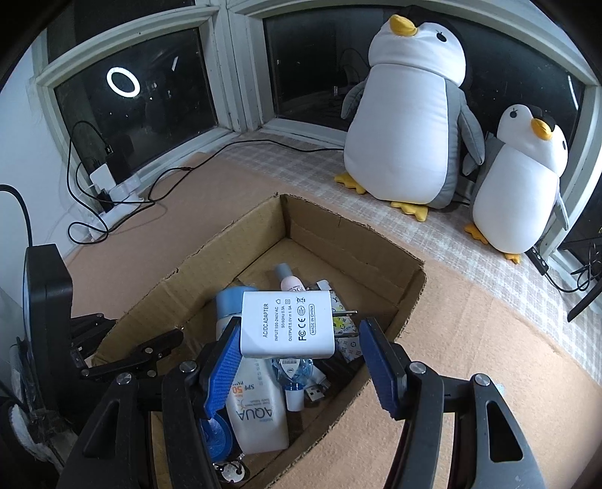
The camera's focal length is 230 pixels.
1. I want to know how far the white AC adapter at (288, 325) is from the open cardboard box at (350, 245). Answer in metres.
The distance is about 0.128 m.
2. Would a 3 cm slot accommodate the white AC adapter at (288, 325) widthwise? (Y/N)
N
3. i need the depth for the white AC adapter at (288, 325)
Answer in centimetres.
Its depth is about 10.9 cm.
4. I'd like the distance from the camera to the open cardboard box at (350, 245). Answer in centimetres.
21.6 cm from the camera.
